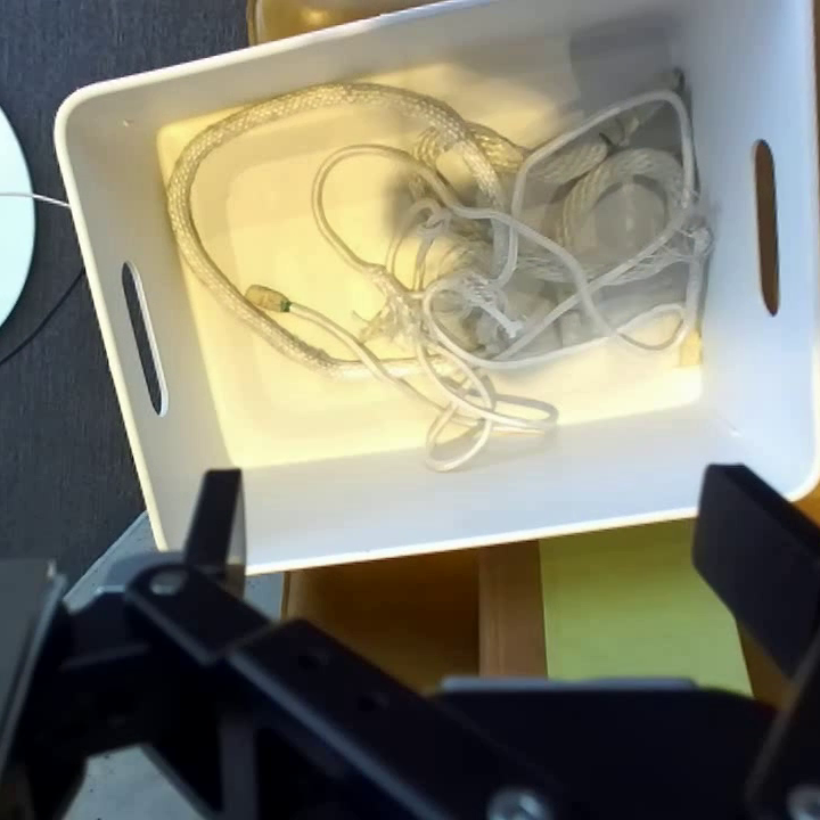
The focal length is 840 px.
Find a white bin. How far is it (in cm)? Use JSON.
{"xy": [525, 60], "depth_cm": 56.1}
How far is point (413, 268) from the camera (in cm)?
60.3
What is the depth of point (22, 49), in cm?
131.2
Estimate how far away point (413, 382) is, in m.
0.625
